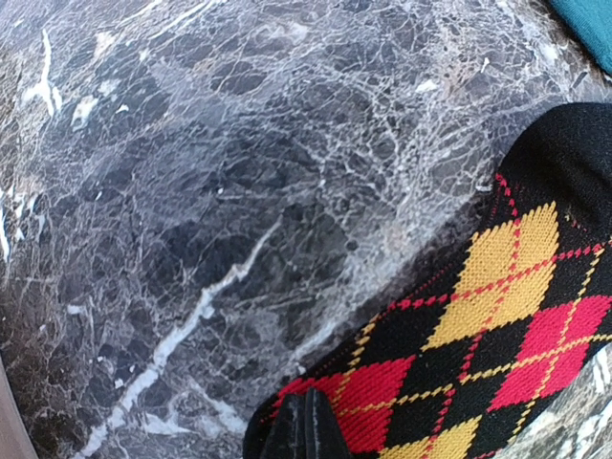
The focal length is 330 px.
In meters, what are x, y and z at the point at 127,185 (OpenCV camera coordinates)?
(-0.062, -0.016, 0.108)

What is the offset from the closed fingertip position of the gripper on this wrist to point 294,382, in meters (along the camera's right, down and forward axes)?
(-0.003, -0.004, 0.005)

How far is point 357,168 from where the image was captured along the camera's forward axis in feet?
0.334

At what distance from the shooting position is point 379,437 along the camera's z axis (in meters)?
0.089

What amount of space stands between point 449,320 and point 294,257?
0.052 metres

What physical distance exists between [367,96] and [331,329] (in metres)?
0.078

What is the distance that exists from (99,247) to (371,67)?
0.118 meters

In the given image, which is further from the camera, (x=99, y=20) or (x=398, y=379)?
(x=99, y=20)

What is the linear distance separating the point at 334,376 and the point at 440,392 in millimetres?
35

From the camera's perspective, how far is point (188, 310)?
0.103 meters

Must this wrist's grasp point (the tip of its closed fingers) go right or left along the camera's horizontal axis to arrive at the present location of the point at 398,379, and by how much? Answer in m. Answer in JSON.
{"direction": "right", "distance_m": 0.028}

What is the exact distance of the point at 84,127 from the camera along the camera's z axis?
0.113m

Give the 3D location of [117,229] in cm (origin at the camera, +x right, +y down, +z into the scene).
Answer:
(-6.6, 0.0, 10.7)

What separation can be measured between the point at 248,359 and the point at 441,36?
0.136m

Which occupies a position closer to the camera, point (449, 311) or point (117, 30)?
point (449, 311)

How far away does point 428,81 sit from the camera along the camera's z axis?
0.335 ft

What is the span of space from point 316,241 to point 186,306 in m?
0.048

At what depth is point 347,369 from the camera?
0.092 m

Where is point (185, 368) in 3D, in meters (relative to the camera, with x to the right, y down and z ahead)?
(-0.039, 0.047, 0.101)

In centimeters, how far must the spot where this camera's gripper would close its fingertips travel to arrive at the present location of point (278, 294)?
3.5

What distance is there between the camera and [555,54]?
9.9 cm

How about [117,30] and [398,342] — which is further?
[117,30]

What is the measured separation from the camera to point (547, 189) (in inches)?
3.56

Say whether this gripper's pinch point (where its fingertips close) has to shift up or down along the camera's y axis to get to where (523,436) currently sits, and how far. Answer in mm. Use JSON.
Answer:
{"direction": "down", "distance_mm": 27}

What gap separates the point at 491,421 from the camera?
0.084 m
